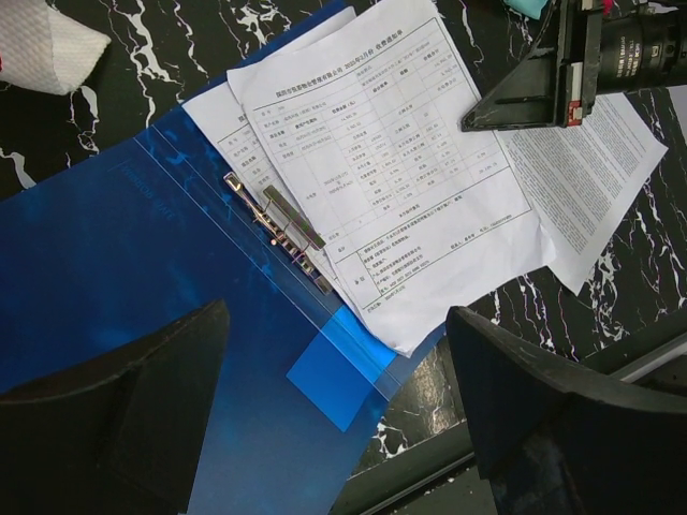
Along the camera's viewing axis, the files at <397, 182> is 41.8 cm out.
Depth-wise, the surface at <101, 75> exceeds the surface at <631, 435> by 27.6 cm.
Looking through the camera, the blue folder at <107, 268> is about 31.3 cm away.
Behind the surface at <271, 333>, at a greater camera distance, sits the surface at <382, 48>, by 8.6 cm.
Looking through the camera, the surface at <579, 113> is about 33.7 cm away.
